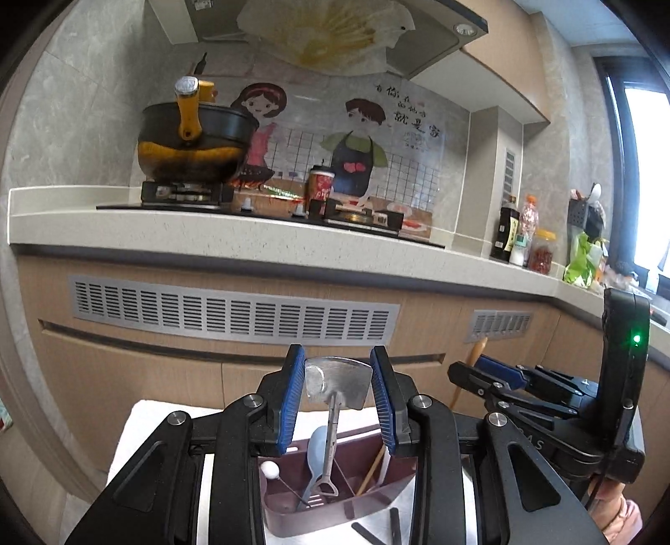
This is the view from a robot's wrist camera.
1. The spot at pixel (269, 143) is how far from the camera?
~78.6 cm.
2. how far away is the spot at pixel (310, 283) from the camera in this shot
~37.9 cm.
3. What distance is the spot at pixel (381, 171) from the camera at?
~91.8 cm.
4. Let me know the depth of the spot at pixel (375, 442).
~29.2 cm.
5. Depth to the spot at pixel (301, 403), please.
~44.0 cm.
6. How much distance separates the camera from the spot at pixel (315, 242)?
~33.7 cm.
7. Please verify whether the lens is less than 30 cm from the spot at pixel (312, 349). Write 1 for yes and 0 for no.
0
